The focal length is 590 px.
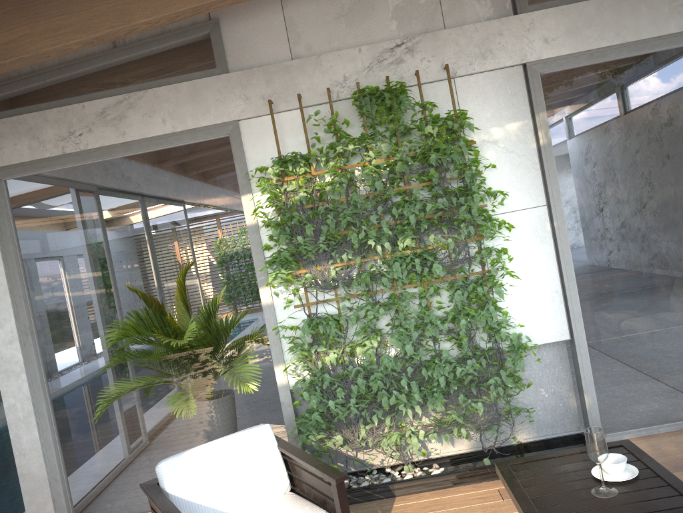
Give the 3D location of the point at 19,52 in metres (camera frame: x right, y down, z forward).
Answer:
(-1.96, -1.24, 3.60)

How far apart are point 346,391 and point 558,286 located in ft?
5.32

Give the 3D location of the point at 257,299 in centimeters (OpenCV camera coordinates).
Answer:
(-59, 30, 417)

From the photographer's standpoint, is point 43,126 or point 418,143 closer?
point 418,143

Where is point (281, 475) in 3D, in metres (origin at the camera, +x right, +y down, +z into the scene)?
(-0.34, 1.21, 3.29)

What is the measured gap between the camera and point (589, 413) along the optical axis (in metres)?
4.08

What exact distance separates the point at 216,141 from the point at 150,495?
2.31 m

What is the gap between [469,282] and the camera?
3.94 metres

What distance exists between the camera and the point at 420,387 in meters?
4.08

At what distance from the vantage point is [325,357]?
157 inches

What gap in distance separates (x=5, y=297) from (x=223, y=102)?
2.06 meters

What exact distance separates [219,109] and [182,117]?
0.85ft

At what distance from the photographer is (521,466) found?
304 centimetres

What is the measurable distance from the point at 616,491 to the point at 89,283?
3.50 metres

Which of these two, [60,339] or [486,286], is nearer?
[486,286]

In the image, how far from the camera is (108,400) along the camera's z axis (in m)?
4.23

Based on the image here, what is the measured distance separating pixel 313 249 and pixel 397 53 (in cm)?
145

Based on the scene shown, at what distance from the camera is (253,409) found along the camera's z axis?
165 inches

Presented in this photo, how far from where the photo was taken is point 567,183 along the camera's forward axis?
13.3ft

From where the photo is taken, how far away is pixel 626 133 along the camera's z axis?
4.03 meters

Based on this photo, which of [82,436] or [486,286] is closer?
[486,286]
